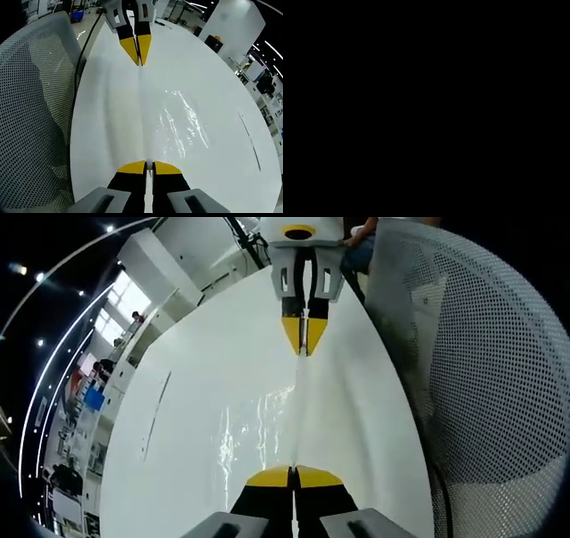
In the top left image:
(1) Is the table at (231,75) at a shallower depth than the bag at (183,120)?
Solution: No.
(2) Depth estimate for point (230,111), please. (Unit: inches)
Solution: Looks like 14 inches.
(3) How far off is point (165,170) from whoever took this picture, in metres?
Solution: Roughly 0.09 metres.
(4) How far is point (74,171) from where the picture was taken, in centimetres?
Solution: 13 centimetres.
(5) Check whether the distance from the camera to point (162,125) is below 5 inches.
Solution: No.
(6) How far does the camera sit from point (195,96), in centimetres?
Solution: Depth: 33 centimetres.
